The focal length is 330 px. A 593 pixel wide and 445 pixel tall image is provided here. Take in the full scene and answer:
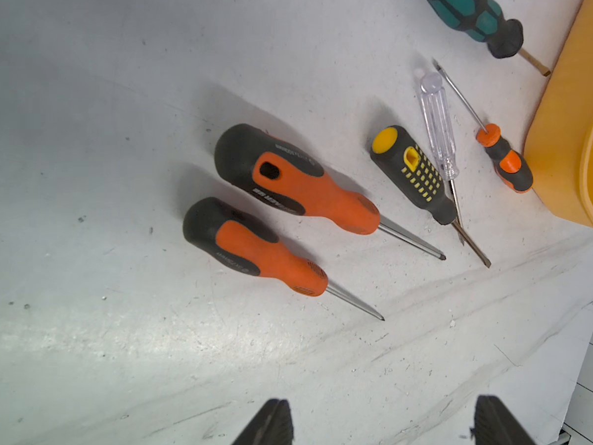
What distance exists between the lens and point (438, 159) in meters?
0.232

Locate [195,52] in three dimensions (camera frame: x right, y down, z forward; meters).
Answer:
(-0.042, -0.070, 0.160)

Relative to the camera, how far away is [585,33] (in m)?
0.260

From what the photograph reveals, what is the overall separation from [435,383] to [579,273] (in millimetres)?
332

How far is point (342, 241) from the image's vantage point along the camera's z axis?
0.218 m

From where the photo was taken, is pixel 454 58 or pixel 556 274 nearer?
pixel 454 58

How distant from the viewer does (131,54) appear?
0.152 m

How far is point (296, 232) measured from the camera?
0.203 meters

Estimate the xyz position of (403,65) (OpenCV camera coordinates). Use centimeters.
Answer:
(7.1, -9.6, 20.8)

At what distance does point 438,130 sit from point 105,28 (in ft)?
0.624

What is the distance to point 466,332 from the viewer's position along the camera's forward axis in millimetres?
315

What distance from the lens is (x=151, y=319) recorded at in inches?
7.08

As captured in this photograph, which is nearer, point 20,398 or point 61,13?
point 61,13

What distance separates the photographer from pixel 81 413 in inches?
6.95

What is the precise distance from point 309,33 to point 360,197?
8.7 centimetres

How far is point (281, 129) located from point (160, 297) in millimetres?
98

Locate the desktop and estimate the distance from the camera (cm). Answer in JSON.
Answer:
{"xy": [88, 334], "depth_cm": 17.0}

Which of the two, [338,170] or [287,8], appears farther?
[338,170]
